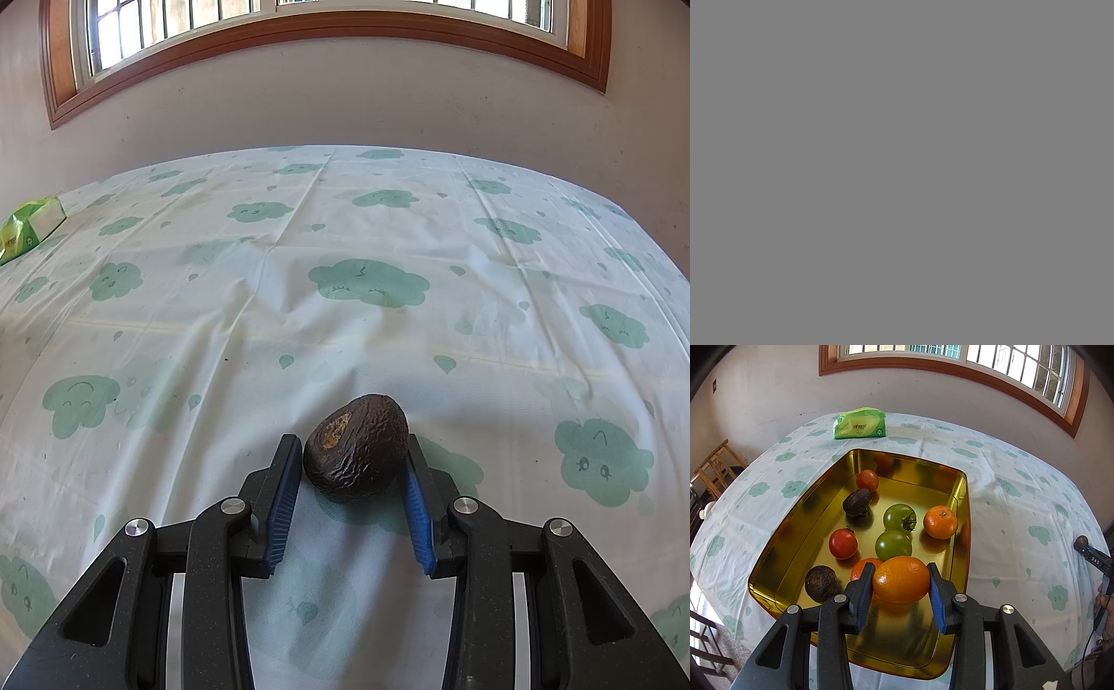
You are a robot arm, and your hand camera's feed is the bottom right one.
1. What's the actual width across the smooth oval orange citrus fruit seen at (901, 580)? Reply in plain English.
Roughly 3.6 cm.
2. Let me know the depth of the smooth oval orange citrus fruit seen at (901, 580). Reply in plain English.
9.2 cm from the camera.
